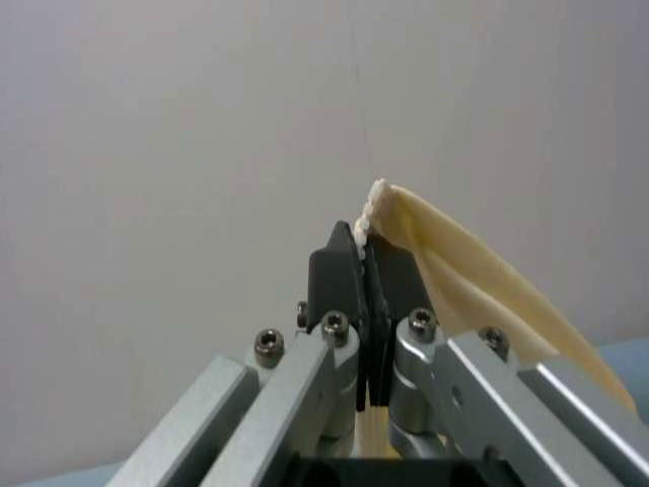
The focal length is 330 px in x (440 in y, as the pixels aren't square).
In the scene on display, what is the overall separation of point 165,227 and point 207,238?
0.091 metres

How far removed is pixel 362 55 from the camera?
2.170ft

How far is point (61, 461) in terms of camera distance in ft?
2.583

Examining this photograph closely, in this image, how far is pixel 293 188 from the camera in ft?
2.290

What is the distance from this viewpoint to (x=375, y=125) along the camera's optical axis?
0.680m

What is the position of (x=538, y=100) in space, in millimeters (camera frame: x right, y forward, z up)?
(447, 669, 223)

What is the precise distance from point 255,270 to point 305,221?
5.42 inches

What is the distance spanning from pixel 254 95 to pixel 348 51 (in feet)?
0.665

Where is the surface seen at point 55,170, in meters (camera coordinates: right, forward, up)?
(-0.565, 0.692, 0.119)

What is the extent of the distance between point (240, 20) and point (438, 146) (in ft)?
1.459

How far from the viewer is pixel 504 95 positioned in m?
0.669

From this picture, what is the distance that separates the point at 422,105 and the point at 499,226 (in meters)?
0.259

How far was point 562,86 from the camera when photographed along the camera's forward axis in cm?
66.5

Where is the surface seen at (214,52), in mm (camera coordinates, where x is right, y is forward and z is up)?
(-216, 659, 292)

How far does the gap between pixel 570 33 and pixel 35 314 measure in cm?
122.5

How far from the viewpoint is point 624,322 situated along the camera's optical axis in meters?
0.729

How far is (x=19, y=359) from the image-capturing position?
2.464 ft

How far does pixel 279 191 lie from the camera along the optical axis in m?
0.699
